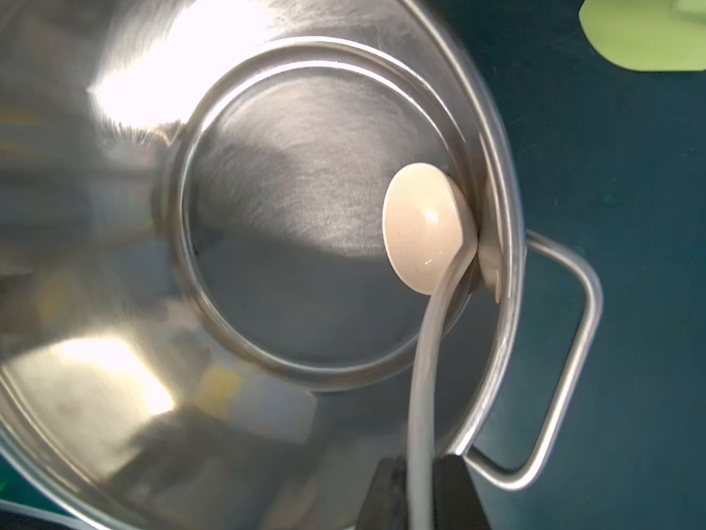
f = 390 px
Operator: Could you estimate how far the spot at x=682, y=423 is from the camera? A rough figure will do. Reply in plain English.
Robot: The depth of the spot at x=682, y=423 is 0.29 m.
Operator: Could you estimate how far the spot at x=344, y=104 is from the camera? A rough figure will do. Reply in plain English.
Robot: The depth of the spot at x=344, y=104 is 0.31 m.
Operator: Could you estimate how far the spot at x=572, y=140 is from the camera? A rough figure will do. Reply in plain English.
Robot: The depth of the spot at x=572, y=140 is 0.28 m.
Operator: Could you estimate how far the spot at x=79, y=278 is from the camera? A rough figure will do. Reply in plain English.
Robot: The depth of the spot at x=79, y=278 is 0.28 m.
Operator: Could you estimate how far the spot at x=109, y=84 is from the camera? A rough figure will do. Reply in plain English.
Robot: The depth of the spot at x=109, y=84 is 0.25 m.
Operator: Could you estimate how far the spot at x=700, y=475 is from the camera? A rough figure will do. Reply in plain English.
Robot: The depth of the spot at x=700, y=475 is 0.30 m.
